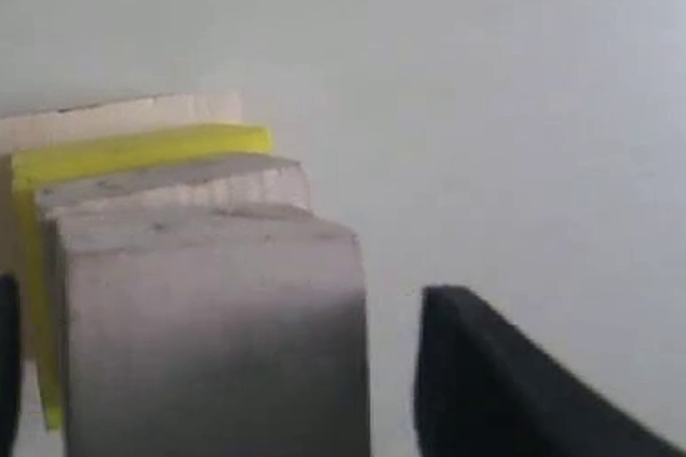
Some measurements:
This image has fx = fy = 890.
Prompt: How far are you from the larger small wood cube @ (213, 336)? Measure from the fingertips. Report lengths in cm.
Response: 0.7

